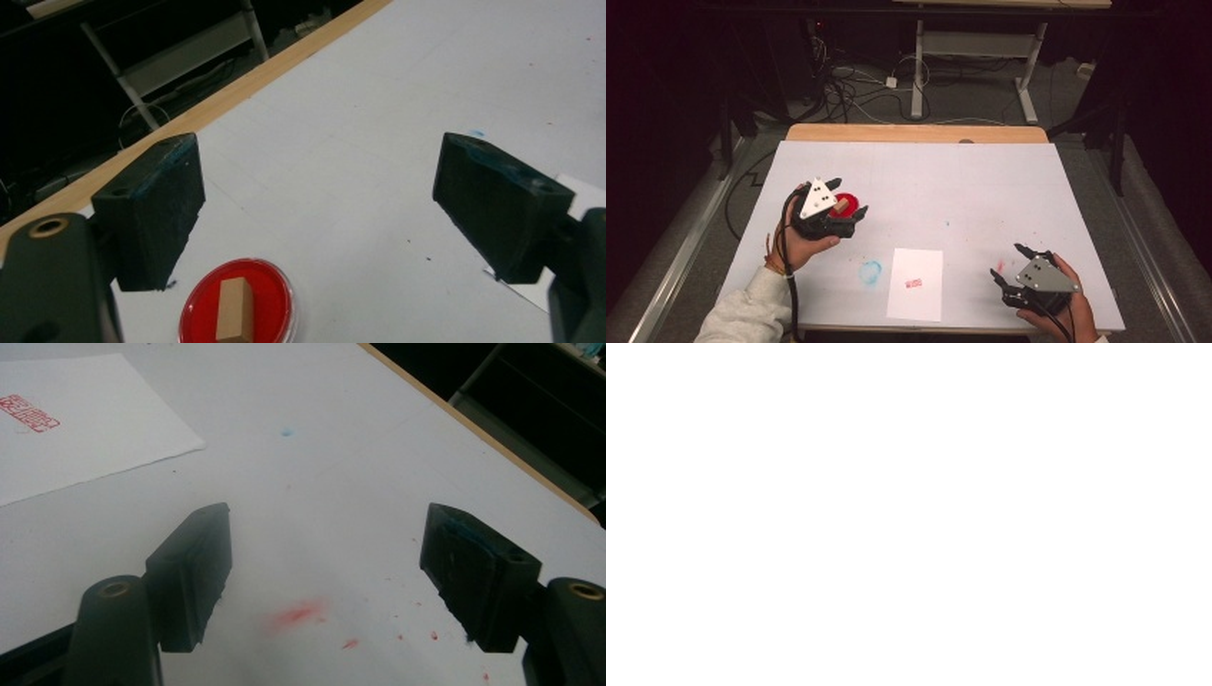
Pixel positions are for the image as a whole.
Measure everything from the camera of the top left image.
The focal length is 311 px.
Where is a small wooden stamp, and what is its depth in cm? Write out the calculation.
Position in the image: (234, 308)
Opposite edges: (217, 310), (252, 310)
Apparent size = 252 - 217 = 35 px
Real size ≈ 2.1 cm
Distance = focal length · real size / apparent size = 311 · 2.1 / 35 = 18.7 cm
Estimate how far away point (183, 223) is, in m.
0.09
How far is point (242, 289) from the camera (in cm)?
18.8
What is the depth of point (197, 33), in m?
1.56
